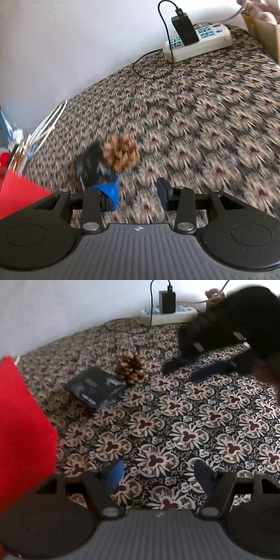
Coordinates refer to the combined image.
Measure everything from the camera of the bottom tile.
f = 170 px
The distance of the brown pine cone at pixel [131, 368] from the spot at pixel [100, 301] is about 382 millimeters.
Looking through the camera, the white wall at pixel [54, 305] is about 390 millimeters away.
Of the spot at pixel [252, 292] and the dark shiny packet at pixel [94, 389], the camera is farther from the dark shiny packet at pixel [94, 389].
